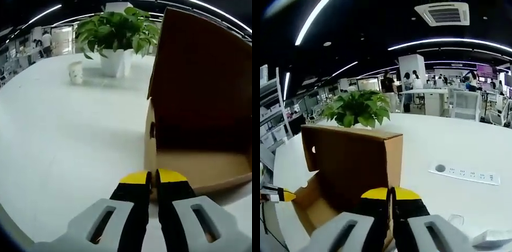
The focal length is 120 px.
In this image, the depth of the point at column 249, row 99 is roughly 13.8 centimetres.
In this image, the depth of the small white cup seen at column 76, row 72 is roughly 40.7 centimetres.
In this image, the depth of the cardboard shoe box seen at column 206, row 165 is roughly 19.0 centimetres.
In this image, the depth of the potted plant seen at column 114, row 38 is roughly 33.6 centimetres.
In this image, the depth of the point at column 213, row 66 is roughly 13.2 centimetres.
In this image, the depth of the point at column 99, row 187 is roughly 17.9 centimetres.
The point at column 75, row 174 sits 19.4 centimetres from the camera.
